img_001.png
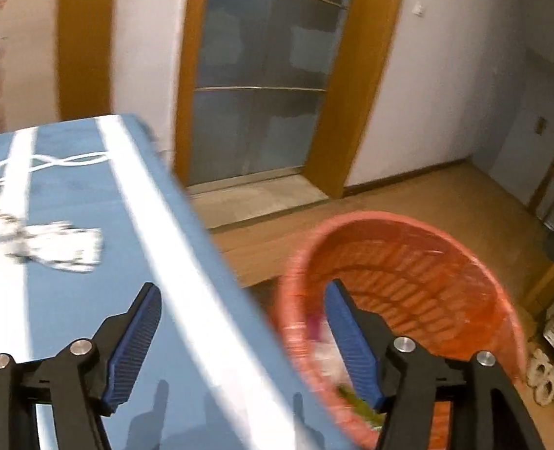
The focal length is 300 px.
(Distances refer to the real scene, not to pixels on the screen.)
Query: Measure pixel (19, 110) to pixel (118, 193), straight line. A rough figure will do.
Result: Approximately 665 mm.
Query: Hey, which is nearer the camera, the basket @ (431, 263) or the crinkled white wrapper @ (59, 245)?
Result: The crinkled white wrapper.
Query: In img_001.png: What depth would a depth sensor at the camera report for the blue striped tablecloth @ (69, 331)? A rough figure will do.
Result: Approximately 144 mm.
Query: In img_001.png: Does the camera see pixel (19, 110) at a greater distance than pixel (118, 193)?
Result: Yep.
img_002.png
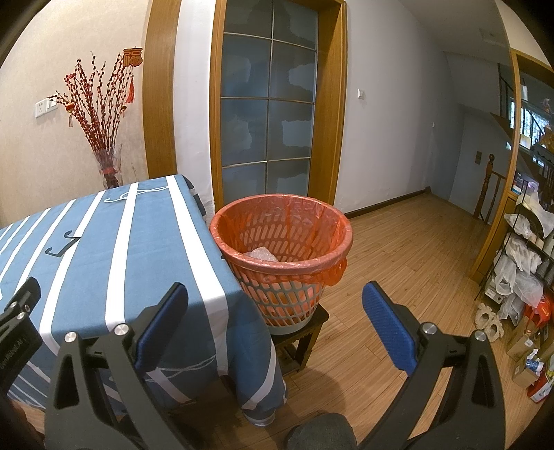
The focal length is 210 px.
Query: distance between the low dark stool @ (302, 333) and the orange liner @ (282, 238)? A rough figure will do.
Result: Approximately 261 mm.
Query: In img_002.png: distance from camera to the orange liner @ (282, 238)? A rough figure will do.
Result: Approximately 580 mm.
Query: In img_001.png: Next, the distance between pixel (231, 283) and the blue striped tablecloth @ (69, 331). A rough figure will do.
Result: Approximately 116 mm.
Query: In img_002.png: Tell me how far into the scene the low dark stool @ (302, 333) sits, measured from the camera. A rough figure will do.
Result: Approximately 503 mm.
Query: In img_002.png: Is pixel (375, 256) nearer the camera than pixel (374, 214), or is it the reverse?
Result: Pixel (375, 256).
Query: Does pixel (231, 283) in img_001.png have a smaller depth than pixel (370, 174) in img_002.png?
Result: Yep.
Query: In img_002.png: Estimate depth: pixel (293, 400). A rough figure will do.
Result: Approximately 660 mm.
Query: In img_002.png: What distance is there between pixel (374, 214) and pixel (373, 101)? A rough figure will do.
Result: Approximately 1223 mm.
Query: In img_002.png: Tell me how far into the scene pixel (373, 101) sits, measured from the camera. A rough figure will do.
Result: Approximately 1562 mm.
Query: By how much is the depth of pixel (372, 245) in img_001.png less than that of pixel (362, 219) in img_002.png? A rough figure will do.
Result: 1716 mm.
